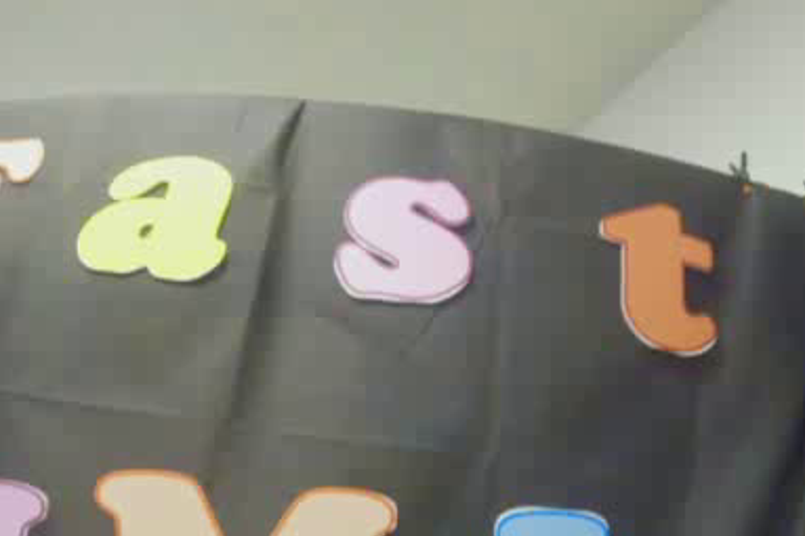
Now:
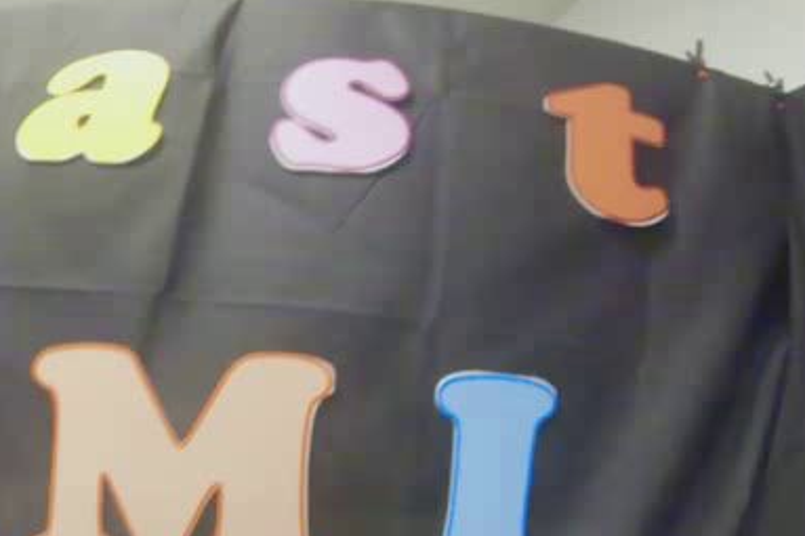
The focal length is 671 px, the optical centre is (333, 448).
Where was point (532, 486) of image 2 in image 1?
out of view
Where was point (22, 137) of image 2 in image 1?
[82, 243]
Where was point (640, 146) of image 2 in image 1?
[690, 270]
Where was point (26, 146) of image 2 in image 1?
[87, 253]
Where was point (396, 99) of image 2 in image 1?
[457, 224]
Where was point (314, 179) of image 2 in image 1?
[378, 308]
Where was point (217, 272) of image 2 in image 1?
[282, 401]
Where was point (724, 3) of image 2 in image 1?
[758, 104]
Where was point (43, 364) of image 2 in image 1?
[106, 488]
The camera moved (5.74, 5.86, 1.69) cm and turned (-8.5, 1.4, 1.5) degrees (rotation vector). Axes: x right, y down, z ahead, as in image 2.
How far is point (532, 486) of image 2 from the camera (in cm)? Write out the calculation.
In image 1: out of view, so can't triangulate
Depth ≈ 82.6 cm
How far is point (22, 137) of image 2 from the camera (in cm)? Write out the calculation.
In image 1: (82, 243)
Lens distortion: too large to triangulate
Depth ≈ 78.1 cm
